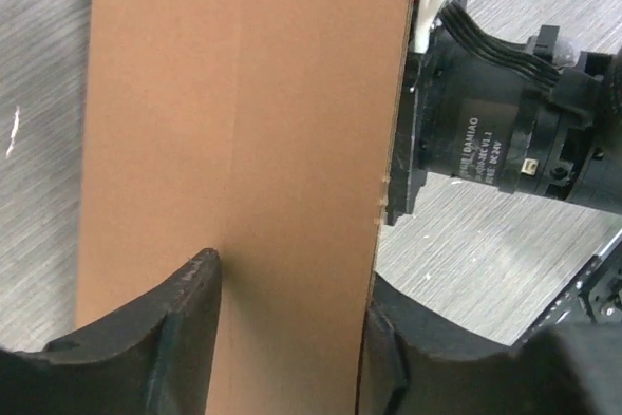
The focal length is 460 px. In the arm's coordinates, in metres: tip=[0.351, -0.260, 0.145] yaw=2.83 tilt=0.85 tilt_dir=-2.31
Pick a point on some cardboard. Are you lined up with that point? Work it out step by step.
Cardboard: at (246, 46)
Going straight down, the gripper lands at: (184, 209)
Error right in the picture ≈ -0.015 m, ignoring height (the point only appears right of the landing spot because of the viewpoint)
Error up in the picture ≈ 0.062 m
Picture right, in the arm's axes = (cos(yaw), sin(yaw)) = (cos(2.83), sin(2.83)) = (-0.952, 0.307)
Picture up, in the arm's axes = (-sin(yaw), cos(yaw)) = (-0.307, -0.952)
Move = error right * picture right + error up * picture up = -0.015 * (-0.952, 0.307) + 0.062 * (-0.307, -0.952) = (-0.005, -0.064) m
New position = tip + move = (0.351, -0.260) + (-0.005, -0.064) = (0.346, -0.324) m
Distance to move = sqrt((-0.005)^2 + (-0.064)^2) = 0.064 m
Lined up (within 0.02 m)? 0.064 >= 0.02, so no
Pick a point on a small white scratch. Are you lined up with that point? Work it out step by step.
Small white scratch: at (16, 107)
Going straight down, the gripper lands at: (184, 209)
Error right in the picture ≈ -0.082 m
Error up in the picture ≈ 0.055 m
Picture right, in the arm's axes = (cos(yaw), sin(yaw)) = (cos(2.83), sin(2.83)) = (-0.952, 0.307)
Picture up, in the arm's axes = (-sin(yaw), cos(yaw)) = (-0.307, -0.952)
Move = error right * picture right + error up * picture up = -0.082 * (-0.952, 0.307) + 0.055 * (-0.307, -0.952) = (0.061, -0.078) m
New position = tip + move = (0.351, -0.260) + (0.061, -0.078) = (0.412, -0.338) m
Distance to move = sqrt(0.061^2 + (-0.078)^2) = 0.099 m
Lined up (within 0.02 m)? 0.099 >= 0.02, so no
